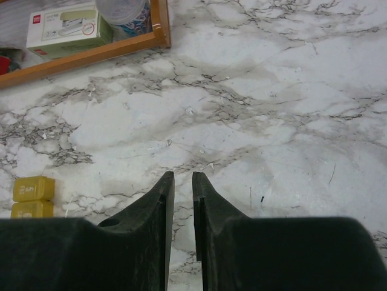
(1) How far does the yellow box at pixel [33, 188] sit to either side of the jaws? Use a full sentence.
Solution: The arm's lateral step to align the jaws with the yellow box at pixel [33, 188] is 18.5 cm to the left.
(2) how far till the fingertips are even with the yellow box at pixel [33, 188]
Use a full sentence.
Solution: To be level with the yellow box at pixel [33, 188], the gripper must still advance 6.3 cm.
